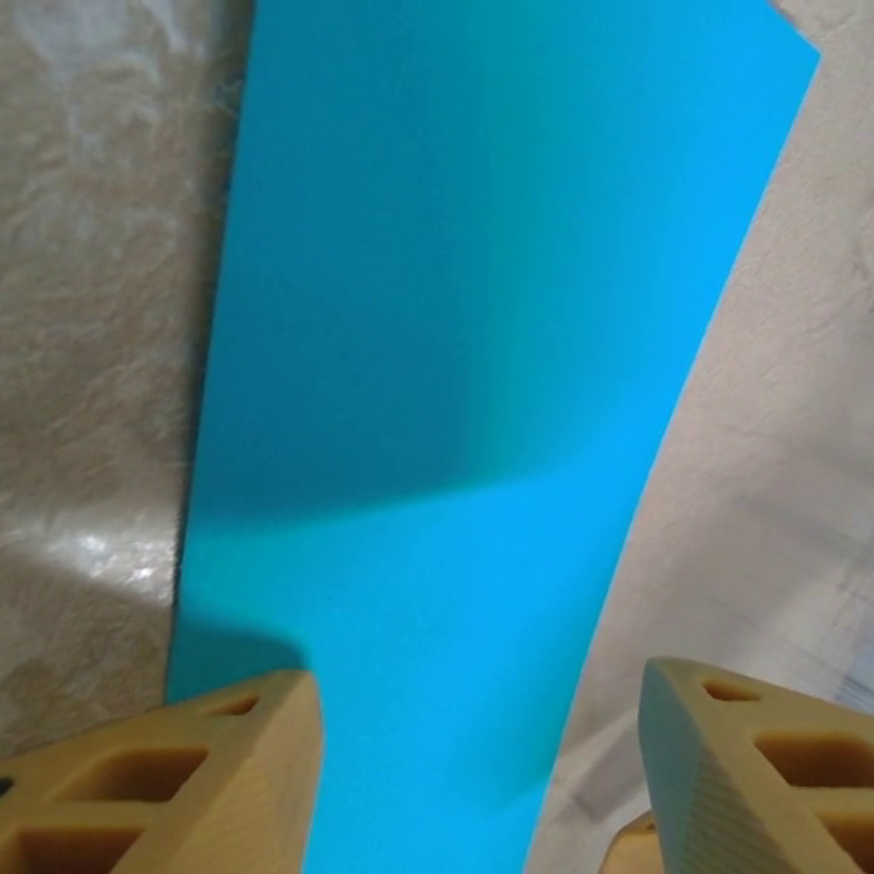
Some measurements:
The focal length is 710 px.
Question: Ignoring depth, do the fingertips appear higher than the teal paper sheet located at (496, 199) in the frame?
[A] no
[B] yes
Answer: [A] no

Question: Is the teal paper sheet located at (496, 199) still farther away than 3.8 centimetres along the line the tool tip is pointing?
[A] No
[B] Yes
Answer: [A] No

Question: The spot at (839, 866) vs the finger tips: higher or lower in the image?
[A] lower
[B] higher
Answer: [A] lower

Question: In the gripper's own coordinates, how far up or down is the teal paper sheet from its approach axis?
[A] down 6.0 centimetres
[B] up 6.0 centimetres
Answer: [B] up 6.0 centimetres

